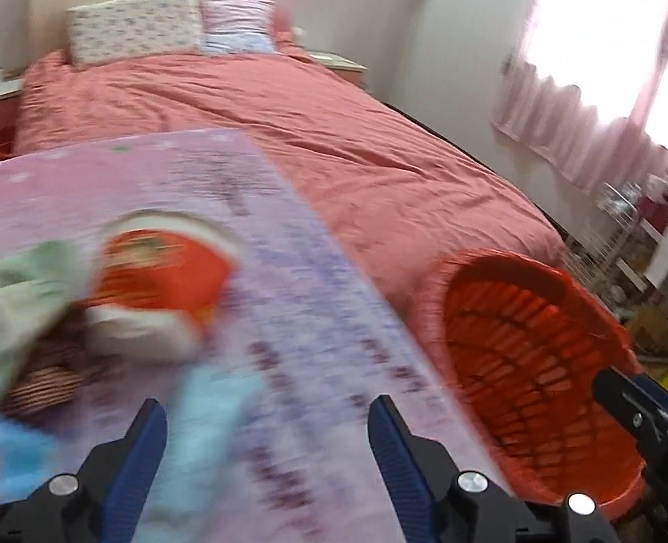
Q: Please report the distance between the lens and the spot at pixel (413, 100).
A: 2883 mm
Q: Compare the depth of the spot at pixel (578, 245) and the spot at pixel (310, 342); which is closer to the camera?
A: the spot at pixel (310, 342)
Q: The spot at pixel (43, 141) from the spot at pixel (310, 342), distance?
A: 1103 mm
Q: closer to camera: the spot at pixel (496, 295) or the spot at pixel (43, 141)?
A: the spot at pixel (496, 295)
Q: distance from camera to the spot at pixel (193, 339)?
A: 183 mm
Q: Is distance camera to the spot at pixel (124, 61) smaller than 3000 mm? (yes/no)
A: yes
